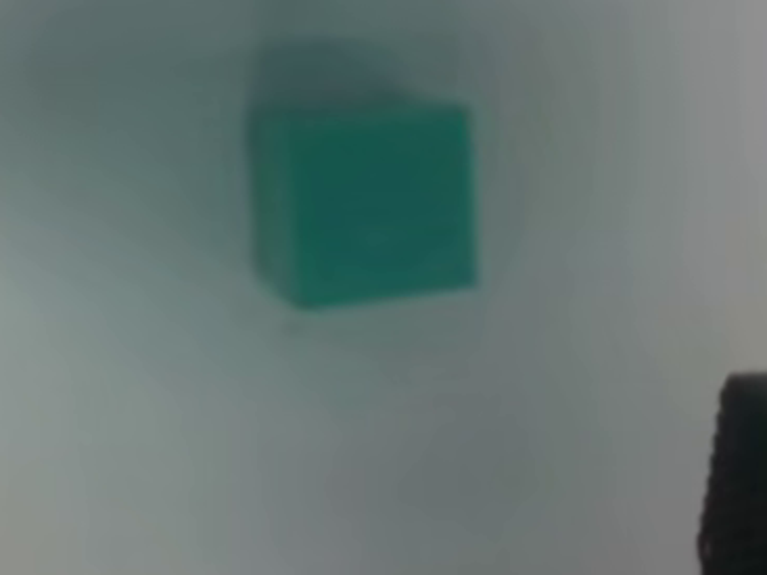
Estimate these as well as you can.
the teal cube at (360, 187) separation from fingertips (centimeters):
14.4
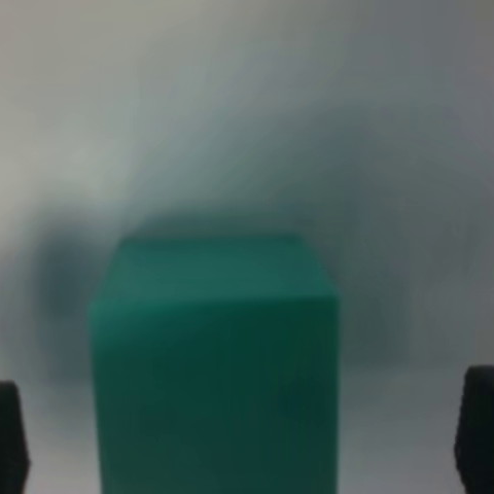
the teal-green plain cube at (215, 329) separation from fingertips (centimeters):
2.4
